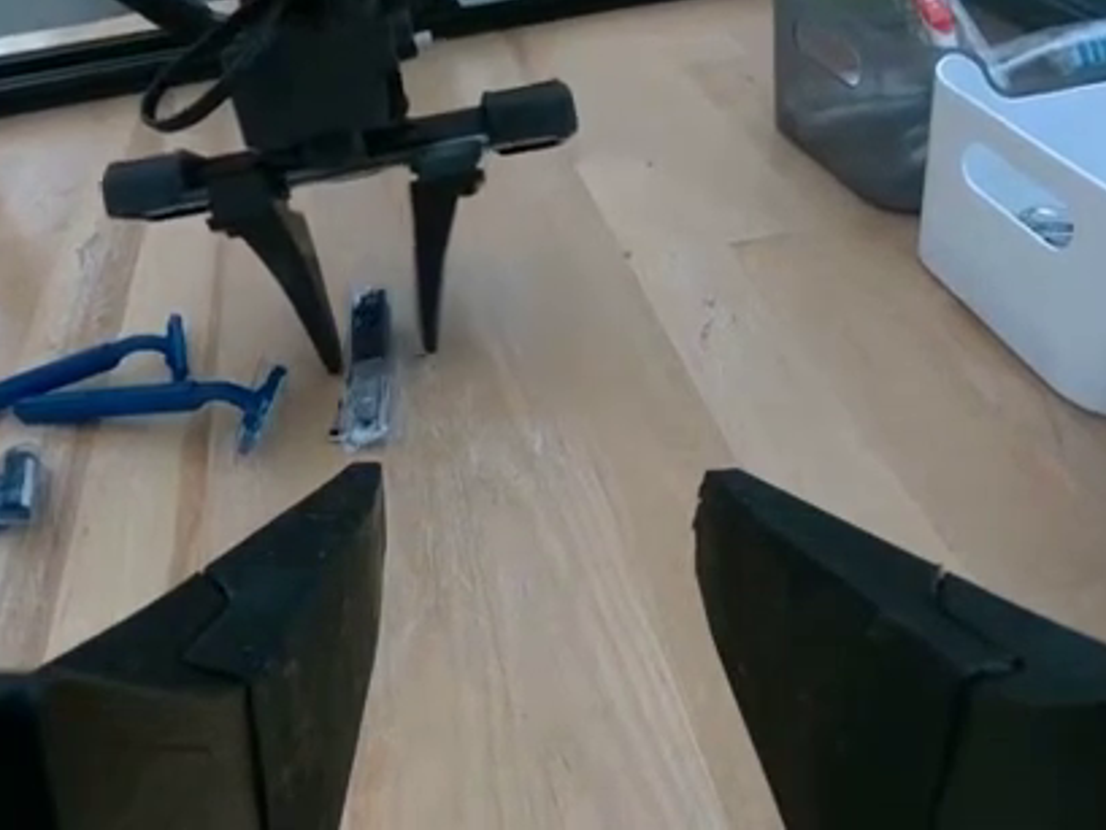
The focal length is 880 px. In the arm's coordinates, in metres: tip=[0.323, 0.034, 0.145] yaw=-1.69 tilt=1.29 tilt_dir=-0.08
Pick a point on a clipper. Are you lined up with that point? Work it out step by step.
Clipper: pixel (366, 371)
Going straight down, the gripper lands: below the picture
Error right in the picture ≈ -0.067 m
Error up in the picture ≈ 0.205 m
Picture right, in the arm's axes = (cos(yaw), sin(yaw)) = (cos(-1.69), sin(-1.69)) = (-0.119, -0.993)
Picture up, in the arm's axes = (-sin(yaw), cos(yaw)) = (0.993, -0.119)
Move = error right × picture right + error up × picture up = -0.067 × (-0.119, -0.993) + 0.205 × (0.993, -0.119) = (0.212, 0.042) m
New position = tip + move = (0.323, 0.034) + (0.212, 0.042) = (0.535, 0.076) m
Distance to move = √(0.212² + 0.042²) = 0.216 m
Lined up (within 0.02 m)? 0.216 ≥ 0.02, so no
